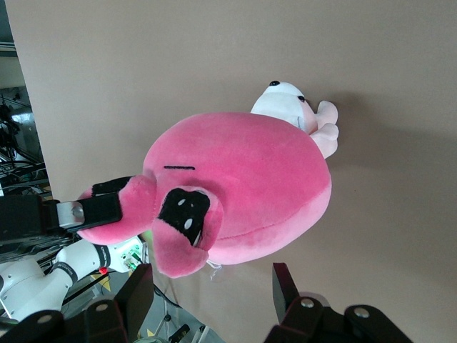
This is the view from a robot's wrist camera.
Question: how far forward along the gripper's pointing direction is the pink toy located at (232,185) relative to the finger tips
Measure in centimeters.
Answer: That'd be 4.6 cm.

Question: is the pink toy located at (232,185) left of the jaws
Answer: No.

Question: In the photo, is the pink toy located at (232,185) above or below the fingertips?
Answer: In the photo, the pink toy located at (232,185) is above the fingertips.

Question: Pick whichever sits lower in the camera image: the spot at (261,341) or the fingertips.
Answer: In the camera image, the spot at (261,341) appears lower than the fingertips.

